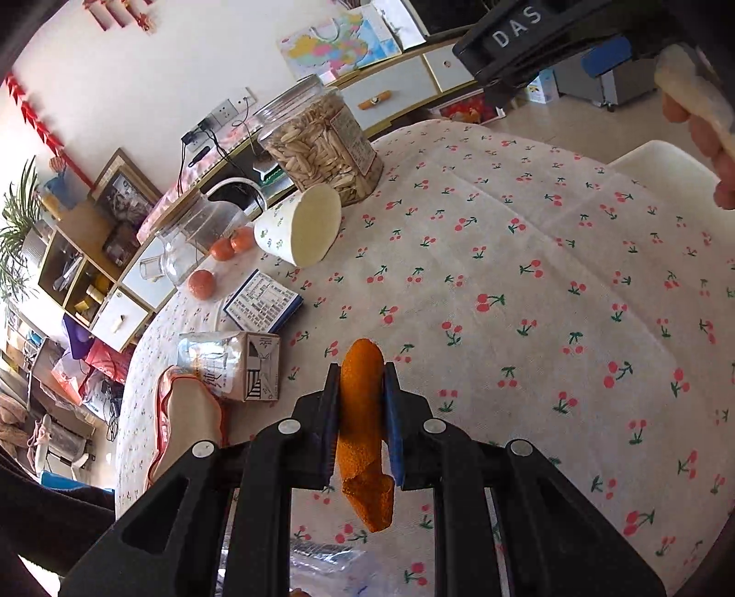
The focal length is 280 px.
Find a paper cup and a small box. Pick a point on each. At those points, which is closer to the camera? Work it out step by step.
Paper cup: pixel (299, 228), depth ≈ 23.9 cm
Small box: pixel (547, 94), depth ≈ 79.9 cm
Compare the depths: 23.9 < 79.9
Closer to the camera: paper cup
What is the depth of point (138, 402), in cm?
32.4
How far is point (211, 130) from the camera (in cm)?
86.0
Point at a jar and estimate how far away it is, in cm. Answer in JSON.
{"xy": [310, 131], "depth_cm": 24.5}
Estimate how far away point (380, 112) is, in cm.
79.3
